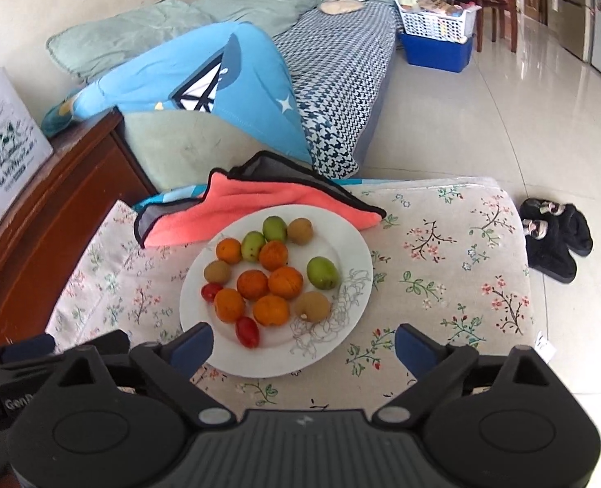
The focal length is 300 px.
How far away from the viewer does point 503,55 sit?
1441 mm

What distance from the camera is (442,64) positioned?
130.7cm

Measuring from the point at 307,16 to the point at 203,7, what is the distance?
1.883 ft

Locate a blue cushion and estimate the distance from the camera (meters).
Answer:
(210, 83), 0.338 meters

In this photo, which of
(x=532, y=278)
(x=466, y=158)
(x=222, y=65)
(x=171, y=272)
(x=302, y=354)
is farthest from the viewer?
(x=466, y=158)

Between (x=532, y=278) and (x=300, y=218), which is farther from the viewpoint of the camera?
(x=532, y=278)

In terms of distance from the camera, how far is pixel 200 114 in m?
0.381

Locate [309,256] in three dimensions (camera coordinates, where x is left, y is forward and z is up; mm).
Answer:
(-9, 318, -13)

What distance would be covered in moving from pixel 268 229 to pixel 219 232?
0.088 metres

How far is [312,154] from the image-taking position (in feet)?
1.468

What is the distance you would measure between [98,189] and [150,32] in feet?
1.971

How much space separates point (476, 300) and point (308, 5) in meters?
1.609

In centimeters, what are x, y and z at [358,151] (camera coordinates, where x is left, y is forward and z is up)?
(-14.4, 72.5, 23.1)

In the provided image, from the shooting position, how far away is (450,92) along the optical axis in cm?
115.7

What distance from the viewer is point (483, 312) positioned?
0.236 meters

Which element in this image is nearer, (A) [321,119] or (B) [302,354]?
(B) [302,354]

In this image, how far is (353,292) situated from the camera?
0.268 metres

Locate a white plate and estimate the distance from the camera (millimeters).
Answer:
[349, 242], 307 millimeters

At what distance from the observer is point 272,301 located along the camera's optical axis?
0.857 feet
